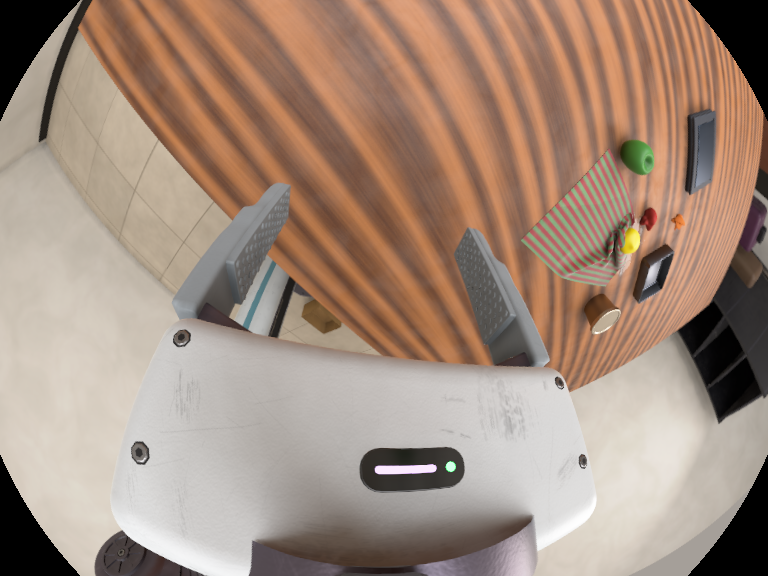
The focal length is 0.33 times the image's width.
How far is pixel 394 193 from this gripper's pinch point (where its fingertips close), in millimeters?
188

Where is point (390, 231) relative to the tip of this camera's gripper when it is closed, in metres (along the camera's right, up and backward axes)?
(0.012, 0.040, -0.208)

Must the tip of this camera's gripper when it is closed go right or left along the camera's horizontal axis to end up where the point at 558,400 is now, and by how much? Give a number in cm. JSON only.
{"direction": "right", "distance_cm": 5.0}

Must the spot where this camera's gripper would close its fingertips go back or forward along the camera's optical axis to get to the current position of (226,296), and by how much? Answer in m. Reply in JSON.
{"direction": "back", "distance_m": 0.063}

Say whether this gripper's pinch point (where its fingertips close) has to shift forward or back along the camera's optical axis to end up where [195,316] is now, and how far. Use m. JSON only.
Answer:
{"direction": "back", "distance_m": 0.084}

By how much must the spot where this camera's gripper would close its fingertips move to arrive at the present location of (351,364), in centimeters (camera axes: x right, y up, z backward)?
(-0.3, -5.4, 9.4)

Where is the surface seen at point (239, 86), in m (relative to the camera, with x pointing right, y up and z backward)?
(-0.171, 0.238, -0.195)

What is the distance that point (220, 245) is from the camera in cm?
7.6

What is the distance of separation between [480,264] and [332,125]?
0.786 feet

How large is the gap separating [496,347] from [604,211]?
1.360 ft

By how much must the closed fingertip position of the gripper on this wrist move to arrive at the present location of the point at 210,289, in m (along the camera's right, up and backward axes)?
(-0.050, -0.040, 0.076)

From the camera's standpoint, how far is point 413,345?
54.9 centimetres

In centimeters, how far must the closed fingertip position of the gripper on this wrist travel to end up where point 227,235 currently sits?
8.4

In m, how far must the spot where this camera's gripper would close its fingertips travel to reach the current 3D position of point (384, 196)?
0.19

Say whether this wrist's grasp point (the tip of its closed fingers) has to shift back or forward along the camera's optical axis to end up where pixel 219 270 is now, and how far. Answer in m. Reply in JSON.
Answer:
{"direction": "back", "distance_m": 0.072}

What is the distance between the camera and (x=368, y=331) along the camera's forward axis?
20.11 inches

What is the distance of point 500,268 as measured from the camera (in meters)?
0.12

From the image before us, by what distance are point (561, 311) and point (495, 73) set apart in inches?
19.76

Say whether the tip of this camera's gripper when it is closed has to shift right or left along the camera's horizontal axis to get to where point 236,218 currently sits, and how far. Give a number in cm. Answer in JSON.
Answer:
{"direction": "left", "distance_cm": 5.8}

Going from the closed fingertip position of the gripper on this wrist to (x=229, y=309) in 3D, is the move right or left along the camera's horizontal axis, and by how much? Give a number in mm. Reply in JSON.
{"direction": "left", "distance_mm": 55}
